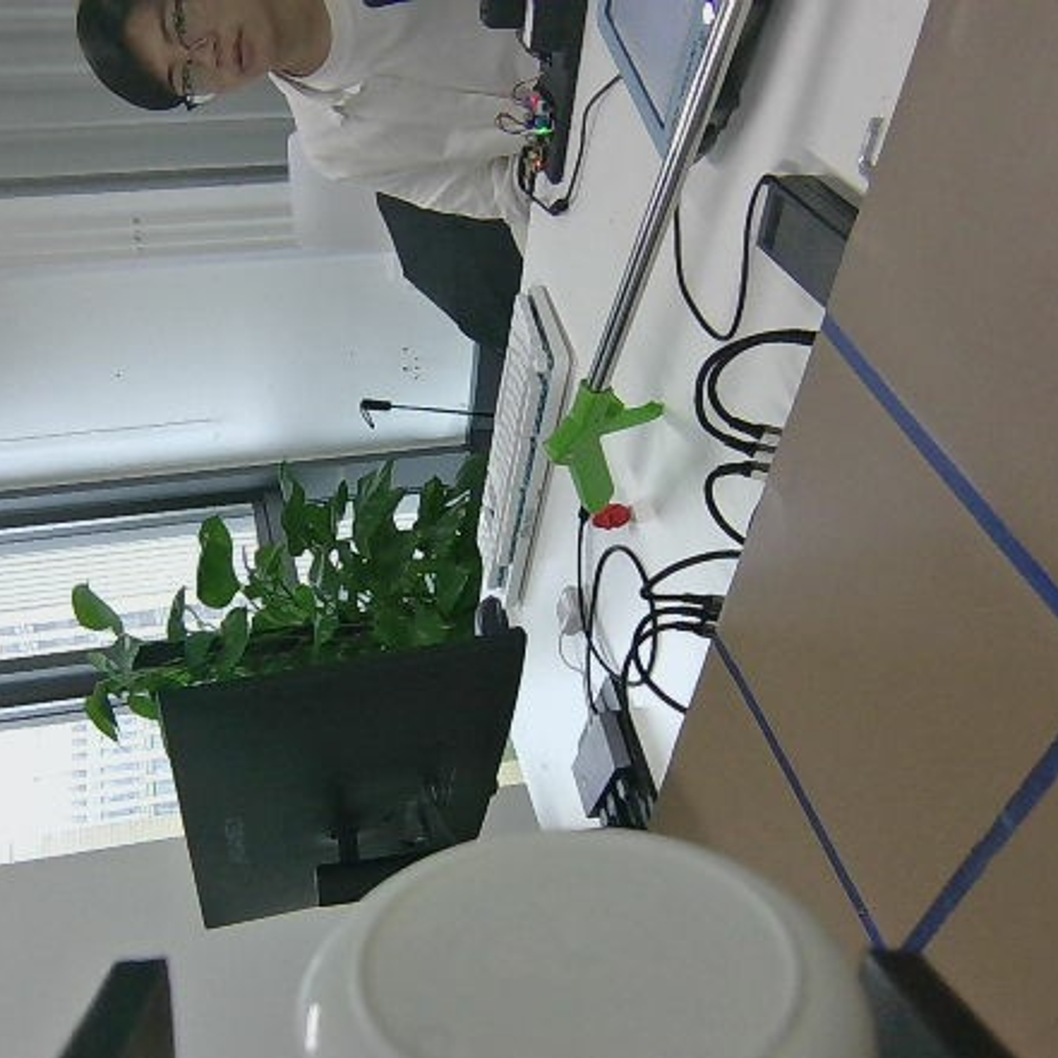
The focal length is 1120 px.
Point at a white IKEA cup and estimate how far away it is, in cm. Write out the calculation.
Location: (552, 989)
Opposite edges: (303, 990), (860, 990)
Size in pixels = 860 - 303 = 557 px
Real size ≈ 5.7 cm
Depth = focal length · real size / size in pixels = 1120 · 5.7 / 557 = 11.5 cm
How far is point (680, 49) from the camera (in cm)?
78.4
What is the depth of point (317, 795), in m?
1.056
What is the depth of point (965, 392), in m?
0.469
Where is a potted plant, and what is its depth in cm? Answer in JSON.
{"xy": [387, 586], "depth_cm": 299.6}
